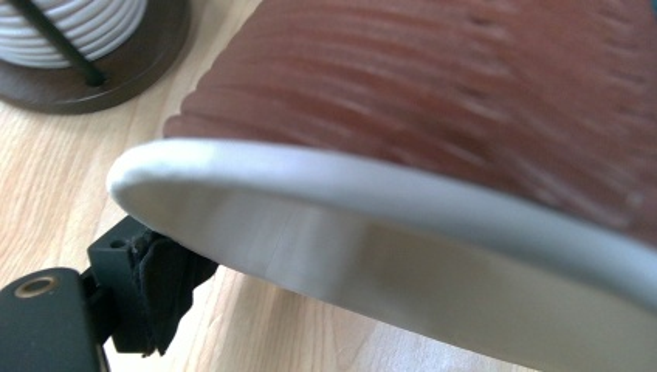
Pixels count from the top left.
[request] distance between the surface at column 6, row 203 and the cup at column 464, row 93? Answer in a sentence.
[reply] It's about 17.9 centimeters.
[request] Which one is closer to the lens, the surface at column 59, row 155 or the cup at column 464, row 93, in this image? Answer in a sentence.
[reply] That would be the cup at column 464, row 93.
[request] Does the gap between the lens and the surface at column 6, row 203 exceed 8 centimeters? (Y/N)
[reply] Y
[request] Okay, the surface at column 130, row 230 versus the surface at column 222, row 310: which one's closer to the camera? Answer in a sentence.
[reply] The surface at column 130, row 230 is closer.
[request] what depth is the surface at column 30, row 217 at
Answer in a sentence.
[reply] The surface at column 30, row 217 sits about 13.8 centimeters away.
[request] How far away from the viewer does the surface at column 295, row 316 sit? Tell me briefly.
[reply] Approximately 14.4 centimeters.
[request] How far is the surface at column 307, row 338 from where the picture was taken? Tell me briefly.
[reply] Somewhere near 14.3 centimeters.
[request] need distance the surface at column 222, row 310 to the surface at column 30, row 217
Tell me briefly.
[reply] Estimated: 8.8 centimeters.
